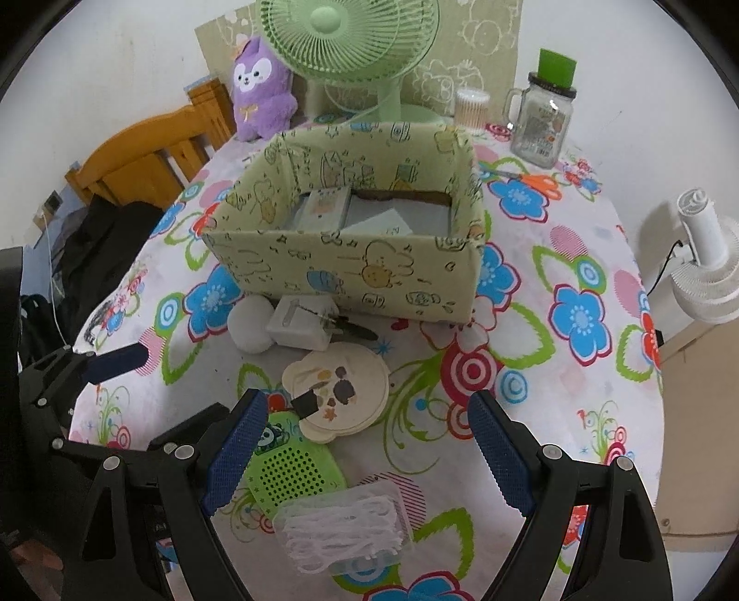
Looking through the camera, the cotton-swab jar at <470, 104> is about 32.7 centimeters away.
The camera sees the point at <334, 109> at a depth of 45.1 centimeters.
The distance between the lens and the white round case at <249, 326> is 23.3 centimeters.
